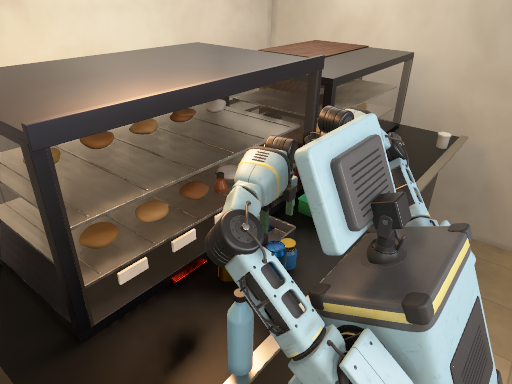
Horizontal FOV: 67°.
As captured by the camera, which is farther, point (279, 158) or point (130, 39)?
point (130, 39)

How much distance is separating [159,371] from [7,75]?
1.061m

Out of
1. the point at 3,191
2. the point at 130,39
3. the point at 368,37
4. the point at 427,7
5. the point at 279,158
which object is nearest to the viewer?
the point at 279,158

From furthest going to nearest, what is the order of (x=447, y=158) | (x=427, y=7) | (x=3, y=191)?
(x=427, y=7) → (x=447, y=158) → (x=3, y=191)

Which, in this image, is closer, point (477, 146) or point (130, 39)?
point (130, 39)

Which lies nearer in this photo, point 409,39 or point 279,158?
point 279,158

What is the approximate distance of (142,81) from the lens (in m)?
1.239

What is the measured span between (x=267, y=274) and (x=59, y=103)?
27.88 inches

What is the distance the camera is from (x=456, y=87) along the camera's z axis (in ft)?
9.341

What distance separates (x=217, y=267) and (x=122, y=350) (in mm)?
434

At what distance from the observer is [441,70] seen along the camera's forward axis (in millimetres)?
2868

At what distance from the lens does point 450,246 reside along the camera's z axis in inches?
32.15

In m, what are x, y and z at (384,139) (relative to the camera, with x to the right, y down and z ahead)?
(0.375, -0.153, 1.129)

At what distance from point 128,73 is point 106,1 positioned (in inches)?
51.93

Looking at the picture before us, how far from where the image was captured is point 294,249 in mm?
1375

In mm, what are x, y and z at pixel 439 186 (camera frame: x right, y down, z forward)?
(1515, -45, 3190)

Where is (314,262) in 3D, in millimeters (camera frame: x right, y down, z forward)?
(219, 264, 1445)

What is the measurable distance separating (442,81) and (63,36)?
2.586 metres

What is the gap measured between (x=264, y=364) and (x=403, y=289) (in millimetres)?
493

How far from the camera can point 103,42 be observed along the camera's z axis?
239.7cm

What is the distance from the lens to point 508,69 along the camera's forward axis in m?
2.613

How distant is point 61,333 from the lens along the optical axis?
1.132 m

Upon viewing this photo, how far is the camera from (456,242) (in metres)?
0.828
